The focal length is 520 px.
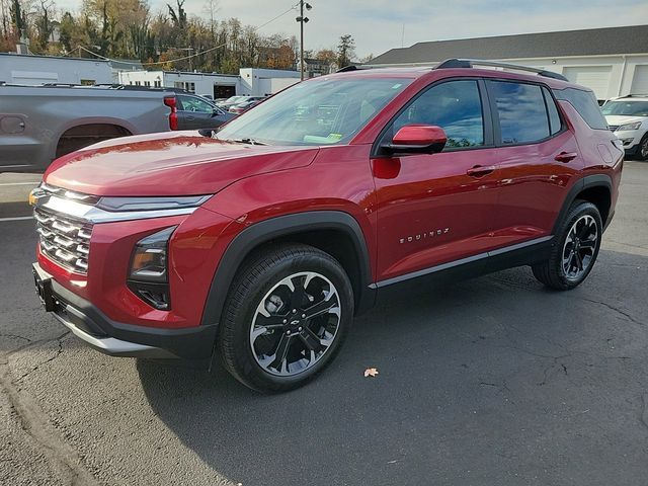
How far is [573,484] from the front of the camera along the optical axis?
2.31 meters

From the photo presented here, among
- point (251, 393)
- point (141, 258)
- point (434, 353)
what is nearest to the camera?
point (141, 258)

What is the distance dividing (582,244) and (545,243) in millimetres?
698

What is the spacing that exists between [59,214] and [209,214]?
0.79m

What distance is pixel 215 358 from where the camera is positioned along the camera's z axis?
10.5ft

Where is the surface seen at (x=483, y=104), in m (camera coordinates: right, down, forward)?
(1.14, -0.99, 3.69)

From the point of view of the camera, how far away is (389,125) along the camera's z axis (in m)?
3.07

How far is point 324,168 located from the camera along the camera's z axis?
2.77 metres

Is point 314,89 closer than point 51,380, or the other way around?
point 51,380

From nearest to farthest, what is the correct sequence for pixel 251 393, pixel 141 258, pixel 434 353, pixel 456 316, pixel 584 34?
pixel 141 258, pixel 251 393, pixel 434 353, pixel 456 316, pixel 584 34

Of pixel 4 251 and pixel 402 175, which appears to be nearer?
pixel 402 175

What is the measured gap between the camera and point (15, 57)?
1059 inches

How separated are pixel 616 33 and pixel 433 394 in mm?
41612

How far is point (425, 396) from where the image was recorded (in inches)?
116

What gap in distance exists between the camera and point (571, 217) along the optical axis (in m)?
4.41

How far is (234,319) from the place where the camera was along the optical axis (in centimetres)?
254

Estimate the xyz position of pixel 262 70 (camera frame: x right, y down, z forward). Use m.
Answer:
(-6.96, -19.62, 58.53)

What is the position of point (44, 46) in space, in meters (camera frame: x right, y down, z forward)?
(-39.37, -27.69, 72.44)

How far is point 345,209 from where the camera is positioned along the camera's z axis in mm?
2807

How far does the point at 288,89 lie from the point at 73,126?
11.5 feet

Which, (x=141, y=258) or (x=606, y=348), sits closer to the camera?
(x=141, y=258)

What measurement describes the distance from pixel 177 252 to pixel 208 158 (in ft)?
1.89

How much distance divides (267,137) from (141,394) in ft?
5.73
